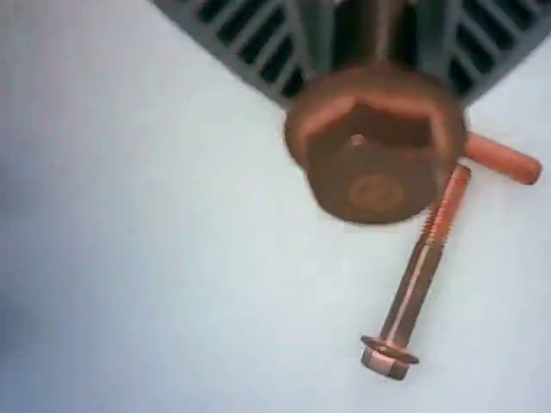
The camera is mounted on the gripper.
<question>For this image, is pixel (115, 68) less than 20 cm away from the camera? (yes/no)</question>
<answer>no</answer>
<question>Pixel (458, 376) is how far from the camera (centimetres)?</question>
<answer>Roughly 27.2 cm from the viewpoint.</answer>
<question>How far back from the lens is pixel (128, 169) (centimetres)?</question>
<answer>Roughly 29.1 cm.</answer>
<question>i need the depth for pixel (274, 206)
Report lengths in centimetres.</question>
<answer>It's roughly 28.3 cm from the lens.</answer>
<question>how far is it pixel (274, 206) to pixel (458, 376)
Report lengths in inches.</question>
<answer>Estimated: 6.9 in.</answer>
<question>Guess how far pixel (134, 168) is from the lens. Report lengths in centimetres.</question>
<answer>About 29.1 cm.</answer>
